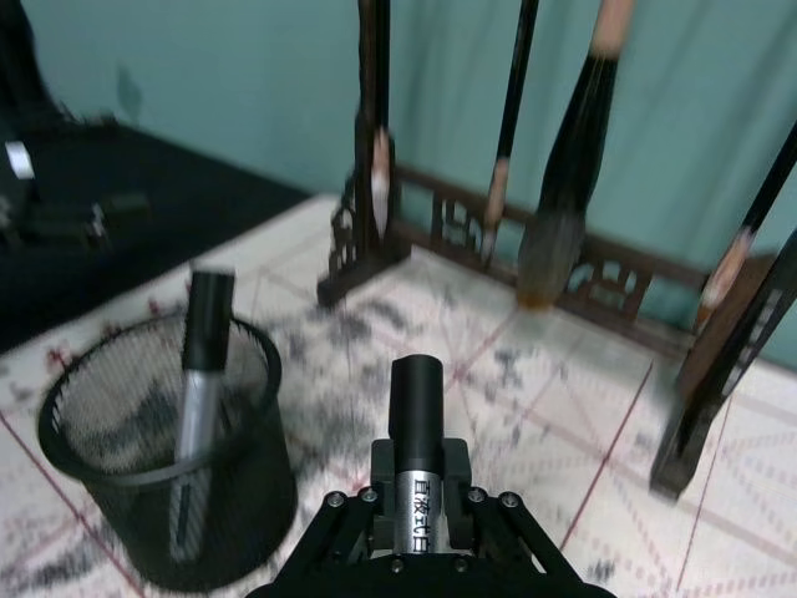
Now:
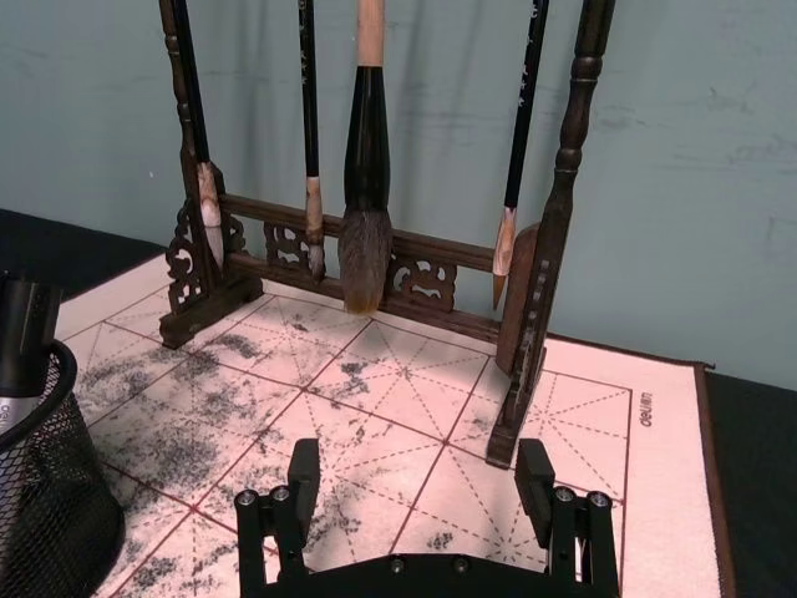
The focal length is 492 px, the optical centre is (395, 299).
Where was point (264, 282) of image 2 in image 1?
[414, 245]
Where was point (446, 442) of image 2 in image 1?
[606, 459]
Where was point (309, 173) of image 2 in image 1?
[499, 154]
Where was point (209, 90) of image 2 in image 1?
hidden
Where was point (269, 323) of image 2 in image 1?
[418, 291]
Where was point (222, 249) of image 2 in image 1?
[385, 219]
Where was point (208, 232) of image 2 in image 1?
[375, 202]
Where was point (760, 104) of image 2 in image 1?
out of view
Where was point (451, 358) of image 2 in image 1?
[610, 359]
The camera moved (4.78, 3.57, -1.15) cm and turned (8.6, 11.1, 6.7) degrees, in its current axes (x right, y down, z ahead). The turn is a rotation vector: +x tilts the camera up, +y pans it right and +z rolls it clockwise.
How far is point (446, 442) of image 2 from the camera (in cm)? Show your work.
Match in image 1: (606, 459)
Lens distortion: small
Corrected for the turn = (606, 459) rotated by (-8.6, -11.1, -6.7) degrees = (530, 511)
Parallax in x = 530 - 446 = 84 px
Pixels from centre = 530 - 395 = 135 px
Depth = (focal length * move right - pixels from centre * move ahead) / parallax = (492 * 4.78 - 135 * (-1.15)) / 84 = (2351.76 - (-155.25)) / 84 = 2507.01 / 84 = 29.8 cm
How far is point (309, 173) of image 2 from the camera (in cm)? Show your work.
Match in image 1: (499, 154)
Lens distortion: small
Corrected for the turn = (499, 154) rotated by (-8.6, -11.1, -6.7) degrees = (388, 228)
Parallax in x = 388 - 309 = 79 px
Pixels from centre = 388 - 395 = -7 px
Depth = (focal length * move right - pixels from centre * move ahead) / parallax = (492 * 4.78 - (-7) * (-1.15)) / 79 = (2351.76 - 8.05) / 79 = 2343.71 / 79 = 29.7 cm
